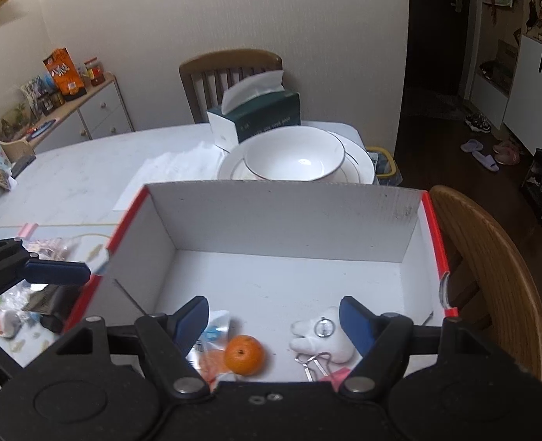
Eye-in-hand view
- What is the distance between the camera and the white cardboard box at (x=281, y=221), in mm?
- About 287 mm.
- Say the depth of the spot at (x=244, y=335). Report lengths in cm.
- About 26.8 cm.
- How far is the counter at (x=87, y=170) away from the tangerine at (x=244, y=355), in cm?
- About 54.8 cm.
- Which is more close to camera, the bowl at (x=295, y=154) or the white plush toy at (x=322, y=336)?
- The white plush toy.
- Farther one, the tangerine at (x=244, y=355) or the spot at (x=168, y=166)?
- The spot at (x=168, y=166).
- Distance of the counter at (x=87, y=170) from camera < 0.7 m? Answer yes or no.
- Yes.
